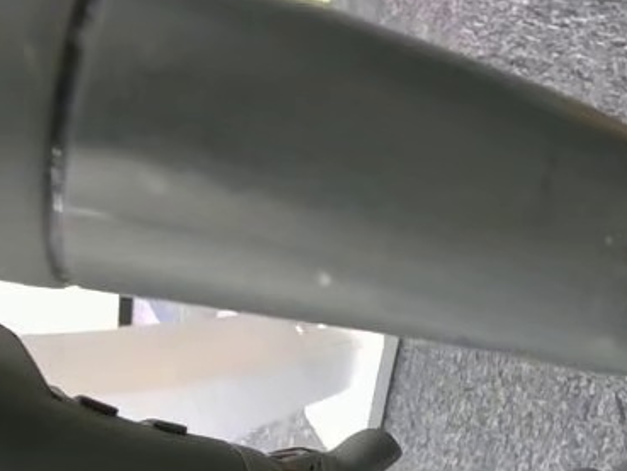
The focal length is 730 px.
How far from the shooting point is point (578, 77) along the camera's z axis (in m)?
0.858

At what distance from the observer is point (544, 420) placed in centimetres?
88.7

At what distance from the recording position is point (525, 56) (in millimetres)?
946

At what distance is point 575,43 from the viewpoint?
34.02 inches

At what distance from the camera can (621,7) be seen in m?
0.798
